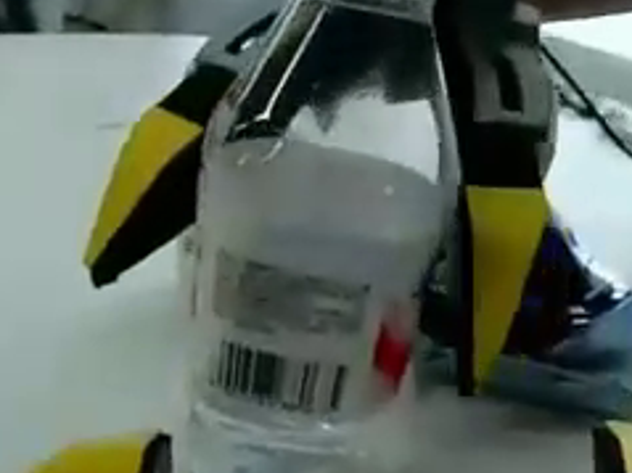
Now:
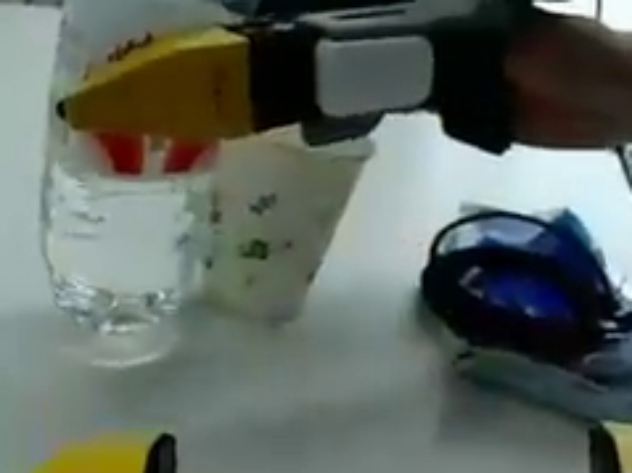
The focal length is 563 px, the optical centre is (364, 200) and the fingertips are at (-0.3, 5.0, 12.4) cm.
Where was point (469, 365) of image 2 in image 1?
[442, 365]
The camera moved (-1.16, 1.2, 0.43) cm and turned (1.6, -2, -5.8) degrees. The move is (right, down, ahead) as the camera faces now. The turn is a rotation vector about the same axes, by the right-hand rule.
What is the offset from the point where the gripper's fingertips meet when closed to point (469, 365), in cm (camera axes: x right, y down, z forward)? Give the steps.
In image 1: (442, 365)
Lens distortion: too large to triangulate
Estimated depth ≈ 23.2 cm
Right of the camera ≈ 4.5 cm
Down from the camera ≈ 7.1 cm
Offset = (right, down, depth) - fingertips = (4.5, 7.1, 23.2) - (-0.3, 5.0, 12.4) = (4.8, 2.1, 10.8) cm
Between the fingers? no
